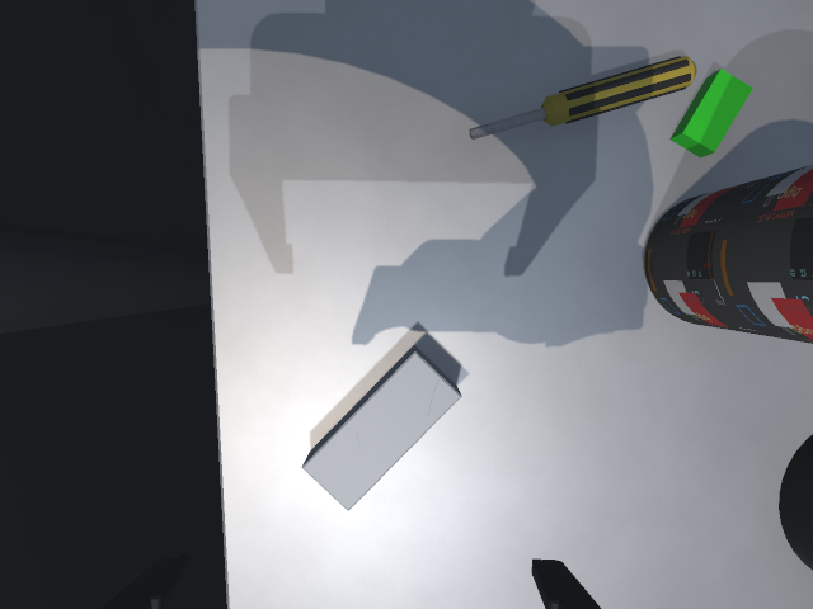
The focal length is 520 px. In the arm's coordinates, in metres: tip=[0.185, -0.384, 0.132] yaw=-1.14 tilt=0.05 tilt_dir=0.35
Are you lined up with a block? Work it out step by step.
Block: at (381, 428)
Where the gripper would land: (380, 428)
Gap right in the image ~ 0.001 m
Gap up in the image ~ 0.000 m
Image right, in the arm's axes = (cos(yaw), sin(yaw)) = (cos(-1.14), sin(-1.14)) = (0.418, -0.909)
Image up, in the arm's axes = (-sin(yaw), cos(yaw)) = (0.909, 0.418)
Move = gap right * image right + gap up * image up = 0.001 * (0.418, -0.909) + 0.000 * (0.909, 0.418) = (0.000, -0.001) m
New position = tip + move = (0.185, -0.384) + (0.000, -0.001) = (0.185, -0.385) m
Length of the move = sqrt(0.000**2 + (-0.001)**2) = 0.001 m
Lined up (within 0.02 m)? 0.001 < 0.02, so yes
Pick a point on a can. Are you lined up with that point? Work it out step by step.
Can: at (739, 258)
Where the gripper would land: (380, 428)
Gap right in the image ~ 0.132 m
Gap up in the image ~ 0.080 m
Image right, in the arm's axes = (cos(yaw), sin(yaw)) = (cos(-1.14), sin(-1.14)) = (0.418, -0.909)
Image up, in the arm's axes = (-sin(yaw), cos(yaw)) = (0.909, 0.418)
Move = gap right * image right + gap up * image up = 0.132 * (0.418, -0.909) + 0.080 * (0.909, 0.418) = (0.128, -0.087) m
New position = tip + move = (0.185, -0.384) + (0.128, -0.087) = (0.313, -0.471) m
Length of the move = sqrt(0.128**2 + (-0.087)**2) = 0.155 m
Lined up (within 0.02 m)? 0.155 >= 0.02, so no
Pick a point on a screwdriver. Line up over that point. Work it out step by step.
Screwdriver: at (602, 95)
Where the gripper would land: (380, 428)
Gap right in the image ~ 0.103 m
Gap up in the image ~ 0.160 m
Image right, in the arm's axes = (cos(yaw), sin(yaw)) = (cos(-1.14), sin(-1.14)) = (0.418, -0.909)
Image up, in the arm's axes = (-sin(yaw), cos(yaw)) = (0.909, 0.418)
Move = gap right * image right + gap up * image up = 0.103 * (0.418, -0.909) + 0.160 * (0.909, 0.418) = (0.188, -0.027) m
New position = tip + move = (0.185, -0.384) + (0.188, -0.027) = (0.373, -0.411) m
Length of the move = sqrt(0.188**2 + (-0.027)**2) = 0.190 m
Already lined up (within 0.02 m)? 0.190 >= 0.02, so no
